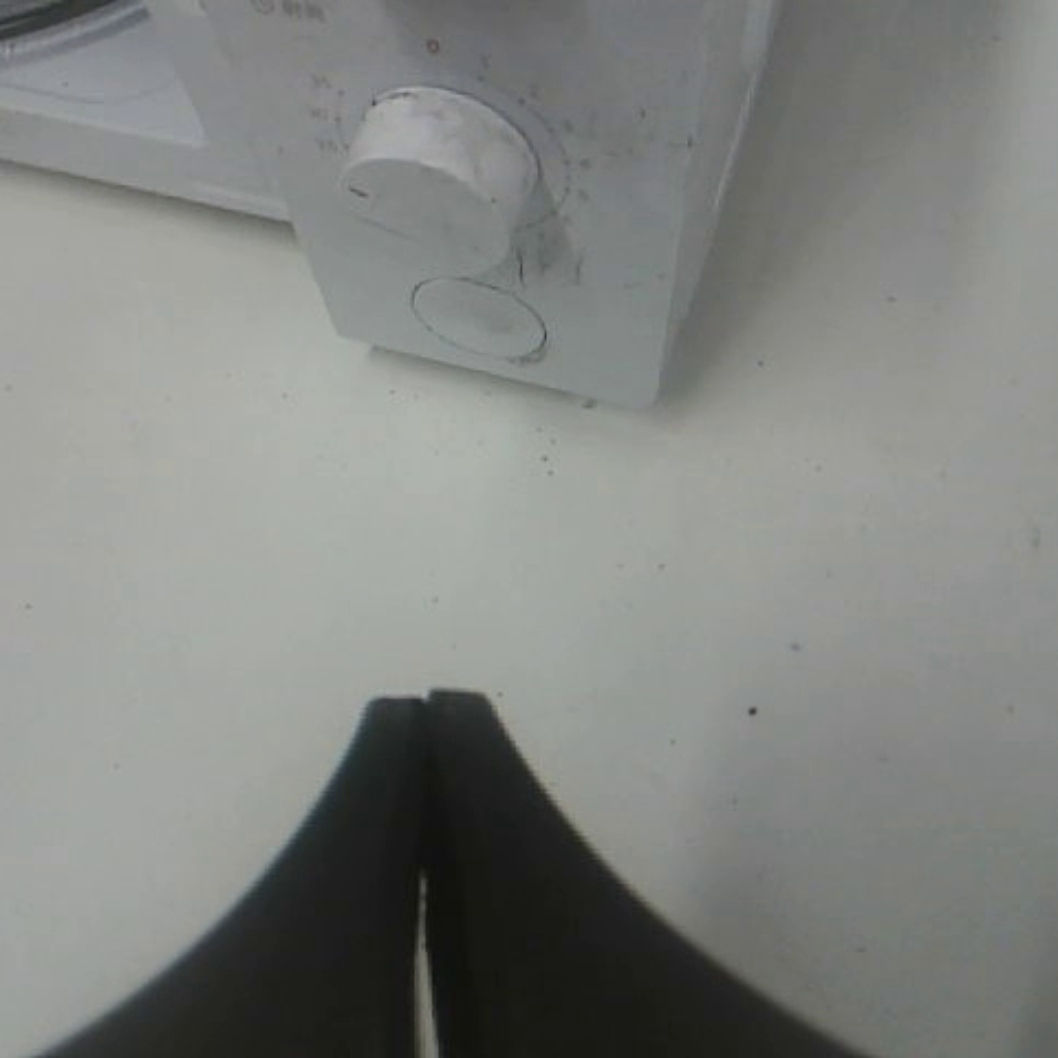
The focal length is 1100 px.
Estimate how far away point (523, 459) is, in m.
0.32
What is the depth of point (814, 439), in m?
0.31
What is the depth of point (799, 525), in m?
0.30
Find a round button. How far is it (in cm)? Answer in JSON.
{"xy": [481, 318], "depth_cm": 27.9}
